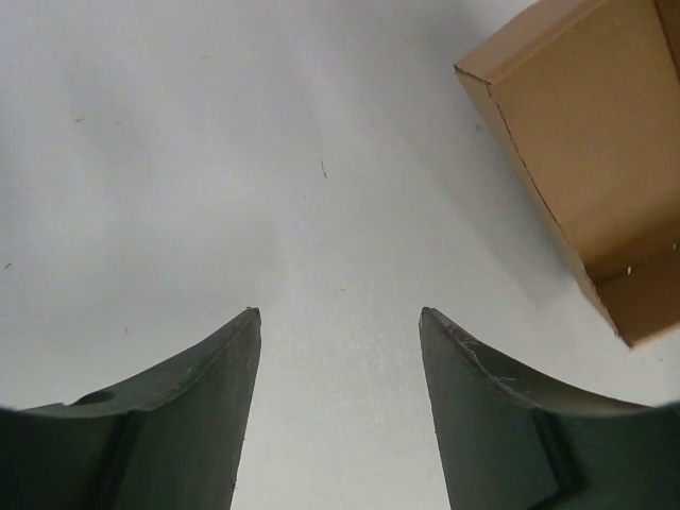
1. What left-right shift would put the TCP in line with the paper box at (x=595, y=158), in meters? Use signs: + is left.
-0.147
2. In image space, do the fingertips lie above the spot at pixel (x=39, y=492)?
yes
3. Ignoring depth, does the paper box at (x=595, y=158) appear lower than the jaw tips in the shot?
no
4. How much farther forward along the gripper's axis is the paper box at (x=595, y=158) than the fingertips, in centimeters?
11.2
